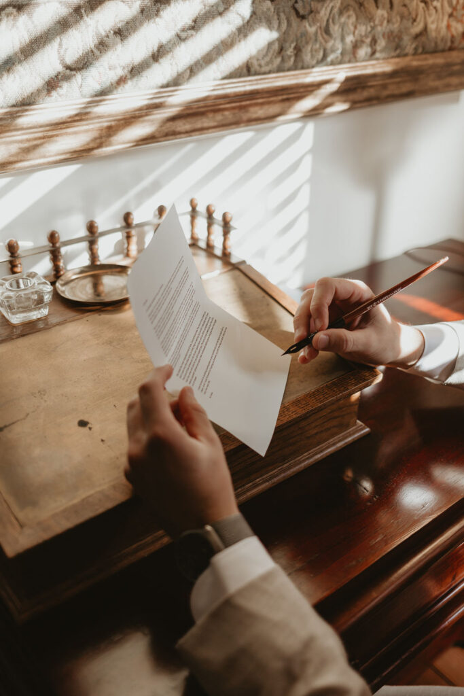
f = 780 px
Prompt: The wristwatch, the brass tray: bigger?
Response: brass tray

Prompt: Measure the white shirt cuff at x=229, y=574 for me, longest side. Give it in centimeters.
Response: 7.3

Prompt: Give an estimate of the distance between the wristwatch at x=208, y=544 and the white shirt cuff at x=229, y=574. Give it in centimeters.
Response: 2.8

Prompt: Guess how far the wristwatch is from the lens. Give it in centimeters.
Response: 59.9

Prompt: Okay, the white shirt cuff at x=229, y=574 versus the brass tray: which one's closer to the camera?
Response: white shirt cuff

